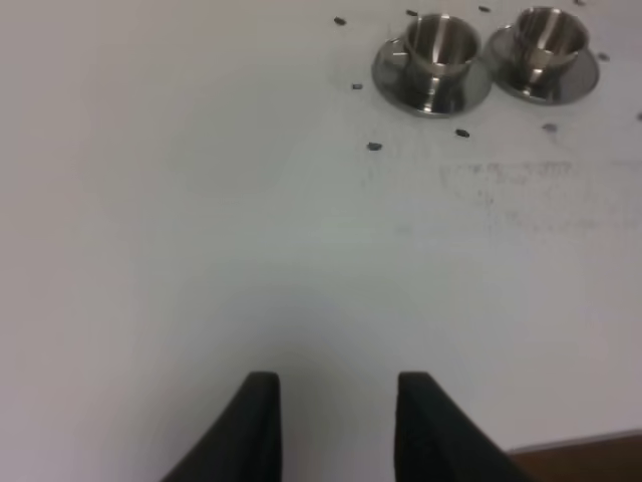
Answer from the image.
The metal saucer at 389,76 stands 2 cm high.
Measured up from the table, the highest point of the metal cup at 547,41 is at 4 cm.
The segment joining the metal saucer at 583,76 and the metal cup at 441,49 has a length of 12 cm.
